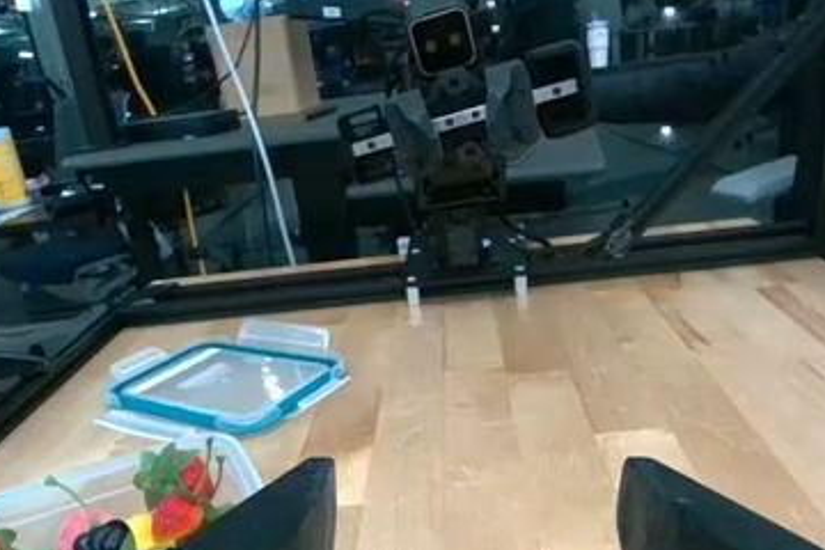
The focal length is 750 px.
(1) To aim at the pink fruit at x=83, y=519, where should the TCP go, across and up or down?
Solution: Left 17.2 cm; down 13.8 cm.
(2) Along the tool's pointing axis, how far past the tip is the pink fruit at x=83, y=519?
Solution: 21.4 cm.
